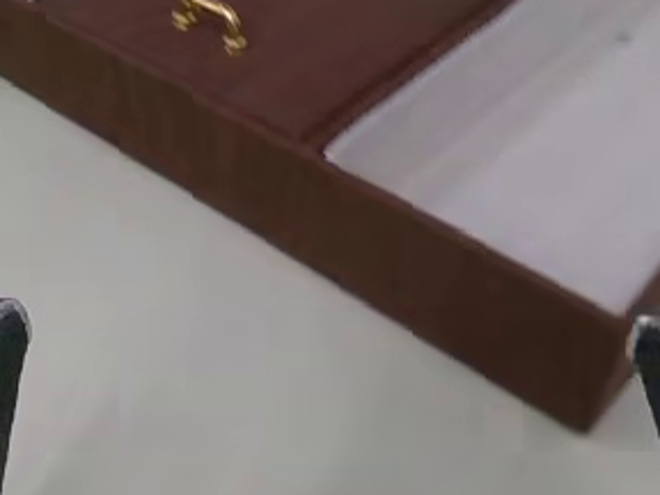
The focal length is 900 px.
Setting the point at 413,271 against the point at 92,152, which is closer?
the point at 413,271

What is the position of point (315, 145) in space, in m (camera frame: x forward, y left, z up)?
(0.162, 0.003, 0.018)

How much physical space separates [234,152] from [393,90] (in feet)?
0.11

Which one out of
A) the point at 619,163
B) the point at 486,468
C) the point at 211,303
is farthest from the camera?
the point at 619,163

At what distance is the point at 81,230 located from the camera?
185 millimetres

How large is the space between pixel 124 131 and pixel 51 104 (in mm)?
28

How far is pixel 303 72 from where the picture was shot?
0.18 meters

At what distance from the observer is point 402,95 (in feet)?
0.57

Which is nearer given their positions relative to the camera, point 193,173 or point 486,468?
point 486,468

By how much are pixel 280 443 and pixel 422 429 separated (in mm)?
24

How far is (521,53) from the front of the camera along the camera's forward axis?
0.21 m

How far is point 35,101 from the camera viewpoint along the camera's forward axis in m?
0.22

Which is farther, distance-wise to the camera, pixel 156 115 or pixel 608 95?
pixel 608 95

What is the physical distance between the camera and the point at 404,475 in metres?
0.15

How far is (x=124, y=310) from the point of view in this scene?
0.558ft

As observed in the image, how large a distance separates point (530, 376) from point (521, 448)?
0.47 inches

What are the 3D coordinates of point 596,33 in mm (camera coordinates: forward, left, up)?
(239, -69, 55)

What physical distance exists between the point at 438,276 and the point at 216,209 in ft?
0.19

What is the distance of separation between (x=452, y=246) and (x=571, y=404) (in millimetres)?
32

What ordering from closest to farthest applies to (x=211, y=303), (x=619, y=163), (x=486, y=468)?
(x=486, y=468) < (x=211, y=303) < (x=619, y=163)

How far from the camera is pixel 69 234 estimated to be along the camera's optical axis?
0.603 ft

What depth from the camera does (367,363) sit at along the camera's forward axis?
163 millimetres

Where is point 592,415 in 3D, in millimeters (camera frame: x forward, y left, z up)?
(147, -42, -27)
